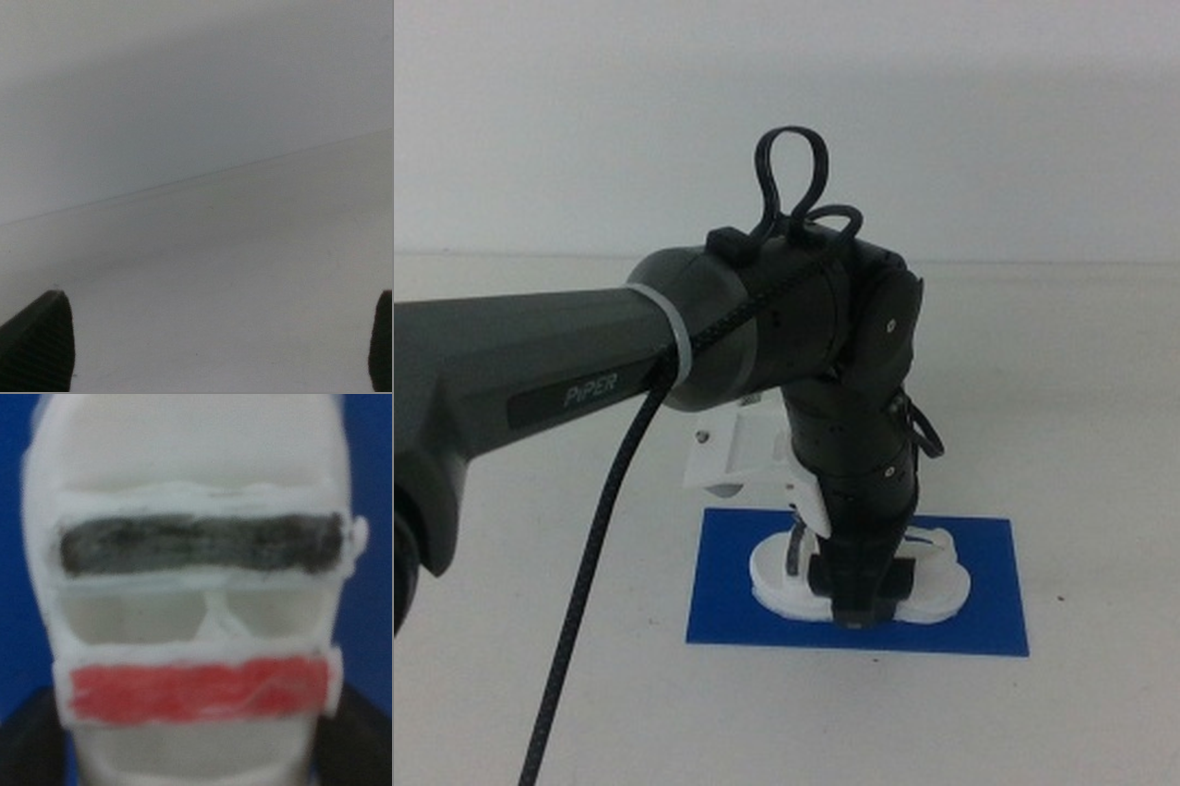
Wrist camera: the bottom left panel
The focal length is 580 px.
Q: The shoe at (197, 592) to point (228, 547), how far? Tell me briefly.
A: Roughly 0.9 centimetres in a straight line.
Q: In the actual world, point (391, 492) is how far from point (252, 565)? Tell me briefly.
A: About 4.9 centimetres, straight-line.
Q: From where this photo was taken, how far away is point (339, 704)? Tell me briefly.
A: 10.5 centimetres or so.
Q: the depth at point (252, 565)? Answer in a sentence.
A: The camera is 9.8 centimetres from point (252, 565).
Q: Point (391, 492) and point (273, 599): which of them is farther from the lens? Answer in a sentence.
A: That would be point (391, 492).
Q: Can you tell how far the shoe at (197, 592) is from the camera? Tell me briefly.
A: Around 9.7 centimetres.
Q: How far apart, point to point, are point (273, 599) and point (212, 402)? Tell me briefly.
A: Looks like 3.5 centimetres.
